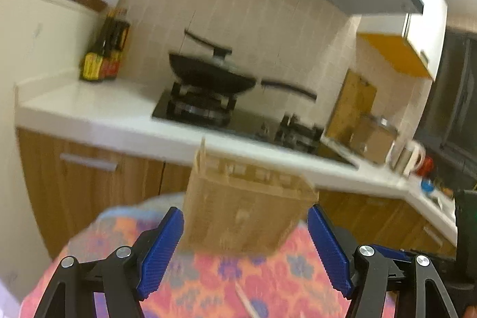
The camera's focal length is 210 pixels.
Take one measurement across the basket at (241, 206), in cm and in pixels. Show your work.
Real span ≈ 15.9 cm
Opposite edges: (228, 255), (261, 162)
Apparent span = √((261 − 228)² + (255 − 162)²) = 99 px
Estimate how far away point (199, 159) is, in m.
0.279
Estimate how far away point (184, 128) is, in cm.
46.4
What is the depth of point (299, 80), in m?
1.048
